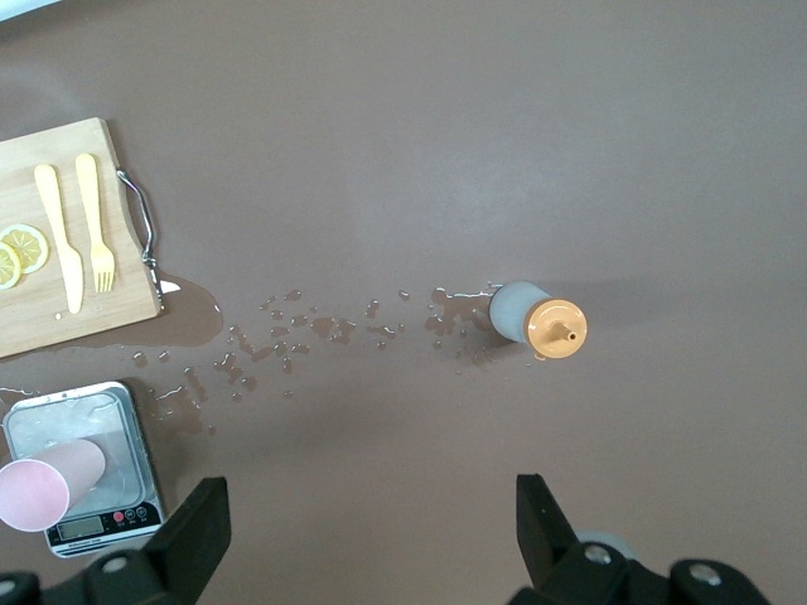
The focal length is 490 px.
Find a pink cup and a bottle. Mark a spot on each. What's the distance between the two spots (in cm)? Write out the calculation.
Pink cup: pixel (43, 484), depth: about 48.8 cm
Bottle: pixel (539, 320), depth: about 43.2 cm
Offset across the image: about 51.2 cm
Depth offset = 48.8 - 43.2 = 5.6 cm
Straight-line distance = sqrt(offset across the image^2 + depth offset^2) = sqrt(51.2^2 + 5.6^2) = 51.5 cm
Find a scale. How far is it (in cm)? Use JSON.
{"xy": [121, 509], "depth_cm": 58.7}
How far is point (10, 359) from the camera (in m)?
0.600
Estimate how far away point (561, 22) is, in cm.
56.0
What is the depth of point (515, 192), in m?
0.579
